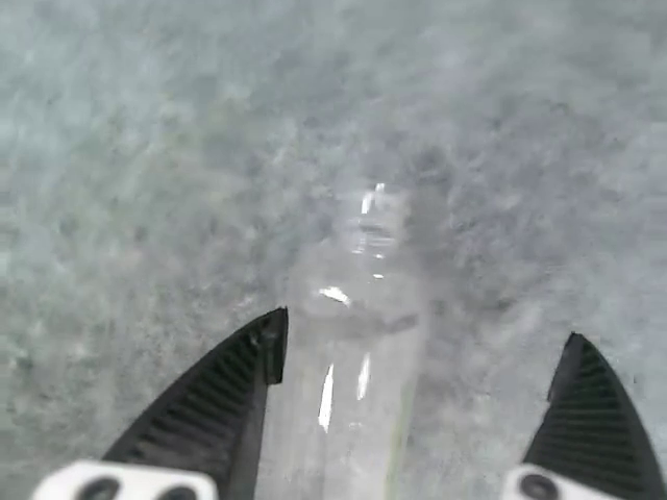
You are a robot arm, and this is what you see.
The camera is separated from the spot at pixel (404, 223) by 15 centimeters.
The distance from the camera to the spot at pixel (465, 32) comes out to 13 centimeters.
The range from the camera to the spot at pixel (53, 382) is 15 centimeters.
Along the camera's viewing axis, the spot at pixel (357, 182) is 14 centimeters out.
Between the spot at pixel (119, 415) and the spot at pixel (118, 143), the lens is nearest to the spot at pixel (118, 143).
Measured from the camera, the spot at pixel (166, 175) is 13 centimeters away.
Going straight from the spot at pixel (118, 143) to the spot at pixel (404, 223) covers 9 centimeters.
